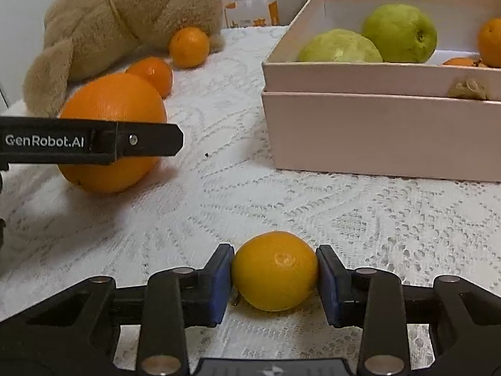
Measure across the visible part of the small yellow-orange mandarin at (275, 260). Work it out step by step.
Actual size ≈ 2.9 cm
Endpoints: (275, 230), (275, 312)
Size in pixels = 312 − 230 = 82 px
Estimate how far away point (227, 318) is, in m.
0.154
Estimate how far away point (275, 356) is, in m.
0.137
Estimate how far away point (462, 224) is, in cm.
17.5
